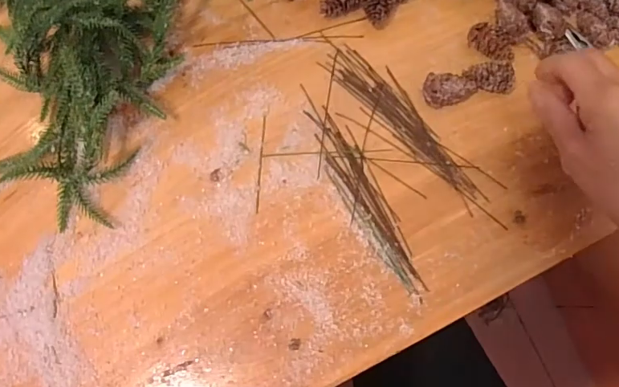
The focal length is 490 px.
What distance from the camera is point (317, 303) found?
0.30 metres

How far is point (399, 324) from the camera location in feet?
0.98

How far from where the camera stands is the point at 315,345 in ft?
0.98

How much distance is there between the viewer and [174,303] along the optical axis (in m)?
0.31

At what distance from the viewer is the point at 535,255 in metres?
0.31

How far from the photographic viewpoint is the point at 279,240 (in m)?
0.32

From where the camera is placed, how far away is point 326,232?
0.32 meters

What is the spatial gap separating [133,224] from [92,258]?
38 millimetres

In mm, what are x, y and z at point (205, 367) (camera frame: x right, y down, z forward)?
(-70, 107, 299)

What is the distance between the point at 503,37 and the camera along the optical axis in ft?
1.07

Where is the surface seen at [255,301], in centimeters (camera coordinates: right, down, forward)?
(-3.5, 6.7, 30.6)

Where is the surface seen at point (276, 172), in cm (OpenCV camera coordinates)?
(-2.2, -1.4, 32.4)

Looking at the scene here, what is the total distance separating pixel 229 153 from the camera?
1.078ft

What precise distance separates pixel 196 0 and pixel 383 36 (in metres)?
0.15
